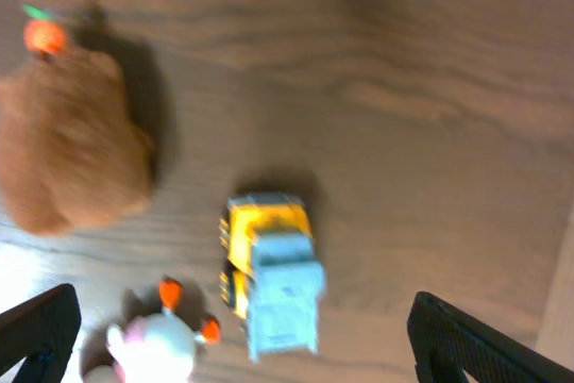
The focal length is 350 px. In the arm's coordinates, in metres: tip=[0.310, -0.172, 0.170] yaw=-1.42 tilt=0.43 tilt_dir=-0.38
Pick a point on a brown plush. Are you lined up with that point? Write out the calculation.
Brown plush: pixel (70, 148)
Spot straight below the gripper: (190, 220)
Offset right in the picture ≈ -0.068 m
Offset up in the picture ≈ 0.051 m
Picture right, in the arm's axes = (cos(yaw), sin(yaw)) = (cos(-1.42), sin(-1.42)) = (0.150, -0.989)
Picture up, in the arm's axes = (-sin(yaw), cos(yaw)) = (0.989, 0.150)
Move = offset right × picture right + offset up × picture up = -0.068 × (0.150, -0.989) + 0.051 × (0.989, 0.150) = (0.040, 0.075) m
Target = tip + move = (0.310, -0.172) + (0.040, 0.075) = (0.350, -0.097) m
Length of the move = √(0.040² + 0.075²) = 0.085 m
Lined up (within 0.02 m)? 0.085 ≥ 0.02, so no
